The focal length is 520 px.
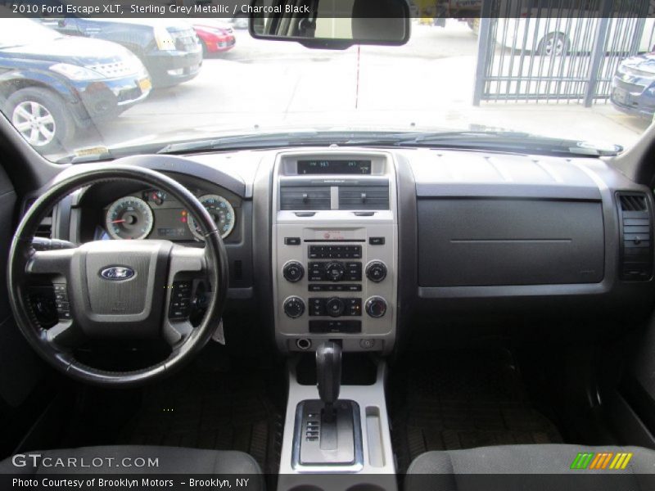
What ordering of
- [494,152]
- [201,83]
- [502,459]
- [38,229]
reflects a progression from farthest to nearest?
[201,83] → [494,152] → [38,229] → [502,459]

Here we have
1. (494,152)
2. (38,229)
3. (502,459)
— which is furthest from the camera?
(494,152)

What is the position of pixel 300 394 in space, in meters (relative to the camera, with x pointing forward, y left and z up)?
(2.24, 0.11, -0.64)

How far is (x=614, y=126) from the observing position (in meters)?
2.71

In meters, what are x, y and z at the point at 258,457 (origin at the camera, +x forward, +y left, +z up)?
(2.39, 0.32, -0.98)

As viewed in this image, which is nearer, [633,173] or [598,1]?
[633,173]

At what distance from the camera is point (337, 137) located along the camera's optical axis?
2434 millimetres

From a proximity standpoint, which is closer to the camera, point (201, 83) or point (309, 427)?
point (309, 427)

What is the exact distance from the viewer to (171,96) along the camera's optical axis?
9.39 feet

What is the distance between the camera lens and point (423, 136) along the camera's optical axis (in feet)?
7.98

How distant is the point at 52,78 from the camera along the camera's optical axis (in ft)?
7.86

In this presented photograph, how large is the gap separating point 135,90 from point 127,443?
5.80 feet

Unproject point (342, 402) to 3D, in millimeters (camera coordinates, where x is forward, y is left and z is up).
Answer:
(2184, -64, -660)

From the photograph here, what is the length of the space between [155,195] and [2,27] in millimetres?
1188

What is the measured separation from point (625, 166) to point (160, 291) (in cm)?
203

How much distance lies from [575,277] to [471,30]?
243 centimetres

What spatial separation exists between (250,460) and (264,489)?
0.11m

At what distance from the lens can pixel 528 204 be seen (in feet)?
7.11

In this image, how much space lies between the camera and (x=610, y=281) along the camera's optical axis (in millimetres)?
2195

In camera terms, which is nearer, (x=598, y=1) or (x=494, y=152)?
(x=494, y=152)

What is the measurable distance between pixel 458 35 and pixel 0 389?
11.9ft

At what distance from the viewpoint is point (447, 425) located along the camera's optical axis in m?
2.58

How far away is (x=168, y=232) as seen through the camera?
83.4 inches
